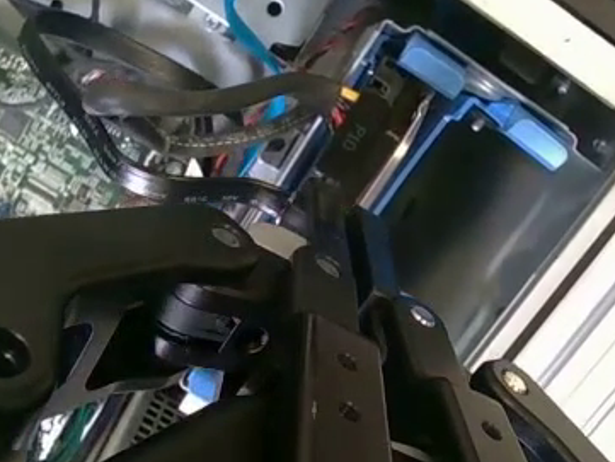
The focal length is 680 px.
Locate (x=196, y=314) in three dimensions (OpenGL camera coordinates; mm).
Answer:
(-17, -13, -106)

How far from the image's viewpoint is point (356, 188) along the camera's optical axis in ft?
0.588

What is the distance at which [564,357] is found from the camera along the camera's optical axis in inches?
13.88

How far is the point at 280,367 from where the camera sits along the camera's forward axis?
0.306ft

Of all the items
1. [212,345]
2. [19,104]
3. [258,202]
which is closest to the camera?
[212,345]

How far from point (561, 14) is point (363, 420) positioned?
10.9 centimetres

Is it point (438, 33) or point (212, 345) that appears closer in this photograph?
point (212, 345)

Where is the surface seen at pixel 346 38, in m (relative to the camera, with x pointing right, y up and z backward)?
(0.011, 0.053, -0.188)

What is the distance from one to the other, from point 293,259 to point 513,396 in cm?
4.4

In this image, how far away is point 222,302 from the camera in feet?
0.350

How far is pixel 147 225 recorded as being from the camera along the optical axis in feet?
0.346

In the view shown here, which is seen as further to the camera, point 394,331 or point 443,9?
point 443,9

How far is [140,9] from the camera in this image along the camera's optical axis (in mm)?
302

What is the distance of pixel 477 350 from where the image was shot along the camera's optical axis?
17.9cm

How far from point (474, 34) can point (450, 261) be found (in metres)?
0.094

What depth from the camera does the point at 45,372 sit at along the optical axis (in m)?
0.072

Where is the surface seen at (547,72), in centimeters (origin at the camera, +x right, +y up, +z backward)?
(5.8, 3.8, -16.4)

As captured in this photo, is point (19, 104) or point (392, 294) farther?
point (19, 104)

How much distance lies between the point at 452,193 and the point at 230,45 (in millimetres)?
120

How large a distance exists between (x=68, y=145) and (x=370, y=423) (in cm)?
26.0

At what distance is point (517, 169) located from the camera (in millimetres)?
229

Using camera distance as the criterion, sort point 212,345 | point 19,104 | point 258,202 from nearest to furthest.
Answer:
point 212,345, point 258,202, point 19,104

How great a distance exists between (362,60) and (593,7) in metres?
0.053
